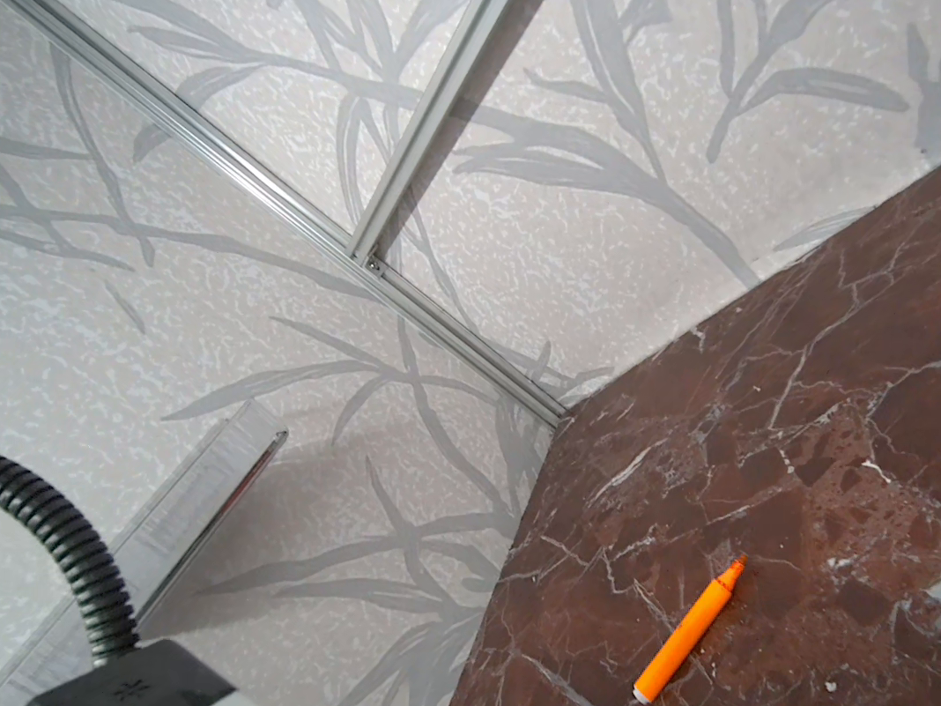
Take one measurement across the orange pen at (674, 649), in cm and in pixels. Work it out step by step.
Real span ≈ 12.2 cm
Endpoints: (637, 700), (745, 557)
Apparent span = √((745 − 637)² + (700 − 557)²) = 179 px
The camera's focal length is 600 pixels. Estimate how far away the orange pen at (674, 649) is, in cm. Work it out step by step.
Distance = focal length × real span / apparent span = 600 × 12.2 / 179 = 40.9 cm
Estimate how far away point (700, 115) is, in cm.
59.1
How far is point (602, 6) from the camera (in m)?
0.56
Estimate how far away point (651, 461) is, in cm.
62.9
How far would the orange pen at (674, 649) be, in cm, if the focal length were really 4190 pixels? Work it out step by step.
Distance = focal length × real span / apparent span = 4190 × 12.2 / 179 = 285.6 cm
